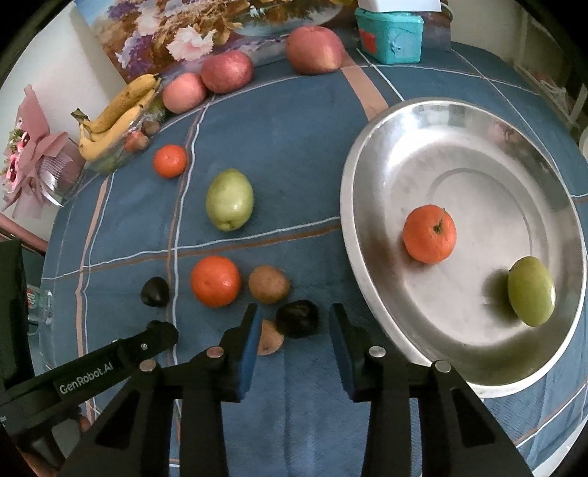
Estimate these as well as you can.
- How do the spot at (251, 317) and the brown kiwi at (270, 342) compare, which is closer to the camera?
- The spot at (251, 317) is nearer.
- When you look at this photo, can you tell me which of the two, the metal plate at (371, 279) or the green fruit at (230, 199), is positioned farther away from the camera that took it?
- The green fruit is further away.
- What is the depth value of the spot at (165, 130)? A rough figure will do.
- That's 27 cm.
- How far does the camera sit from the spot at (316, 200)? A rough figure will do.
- Around 16 cm.
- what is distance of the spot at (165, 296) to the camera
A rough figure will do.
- I'd estimate 17 cm.
